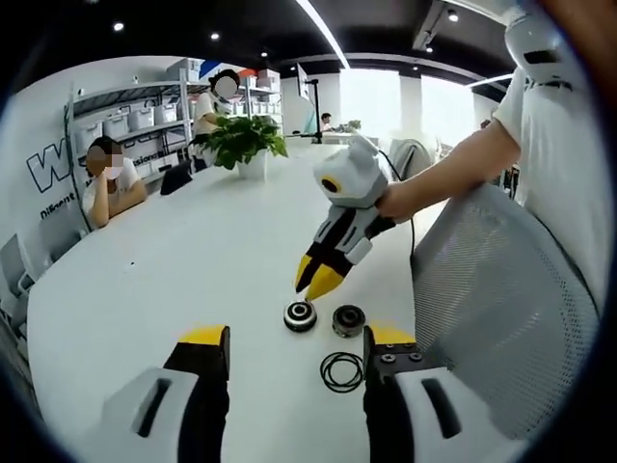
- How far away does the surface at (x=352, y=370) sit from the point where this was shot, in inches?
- 7.6 inches
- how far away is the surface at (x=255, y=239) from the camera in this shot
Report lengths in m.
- 0.443 meters
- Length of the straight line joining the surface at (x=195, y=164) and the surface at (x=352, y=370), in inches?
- 68.5 inches
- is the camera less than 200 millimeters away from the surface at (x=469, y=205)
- no
